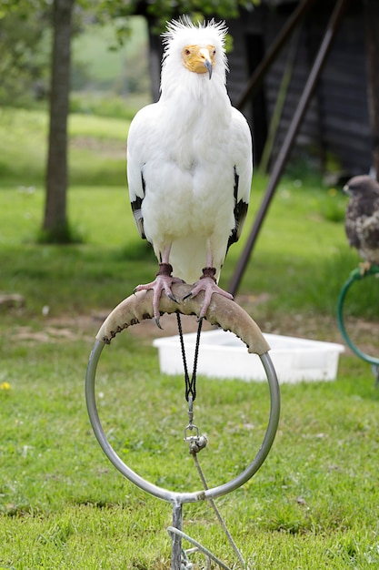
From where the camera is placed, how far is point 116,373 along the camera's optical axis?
12.3 m

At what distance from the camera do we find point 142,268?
19.8 metres

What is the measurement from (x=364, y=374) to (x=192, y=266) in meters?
5.51

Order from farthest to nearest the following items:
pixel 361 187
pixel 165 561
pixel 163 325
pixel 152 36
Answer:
pixel 152 36 → pixel 163 325 → pixel 361 187 → pixel 165 561

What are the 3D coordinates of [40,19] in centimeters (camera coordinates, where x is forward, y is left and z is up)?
(3189, 269, 478)

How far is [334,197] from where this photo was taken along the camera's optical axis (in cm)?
2944

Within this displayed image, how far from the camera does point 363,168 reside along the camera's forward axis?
29516 mm

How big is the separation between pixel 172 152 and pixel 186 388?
0.87 metres

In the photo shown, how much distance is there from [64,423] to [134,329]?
574cm

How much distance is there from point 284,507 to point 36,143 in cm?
3423

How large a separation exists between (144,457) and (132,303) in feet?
8.69

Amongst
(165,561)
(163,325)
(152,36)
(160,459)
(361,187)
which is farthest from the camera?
(152,36)

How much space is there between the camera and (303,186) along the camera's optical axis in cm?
3131

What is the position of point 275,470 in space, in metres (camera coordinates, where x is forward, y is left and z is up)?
(8.67, -0.42, -0.91)

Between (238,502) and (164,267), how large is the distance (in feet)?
5.24

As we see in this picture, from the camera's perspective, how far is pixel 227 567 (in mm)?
6348

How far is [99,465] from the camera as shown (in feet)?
28.9

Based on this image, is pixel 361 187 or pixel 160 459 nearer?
pixel 160 459

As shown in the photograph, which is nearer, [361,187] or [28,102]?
[361,187]

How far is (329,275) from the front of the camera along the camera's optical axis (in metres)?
17.2

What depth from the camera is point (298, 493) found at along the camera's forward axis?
26.8ft

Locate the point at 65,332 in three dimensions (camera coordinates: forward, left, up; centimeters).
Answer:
(1493, 104, -40)
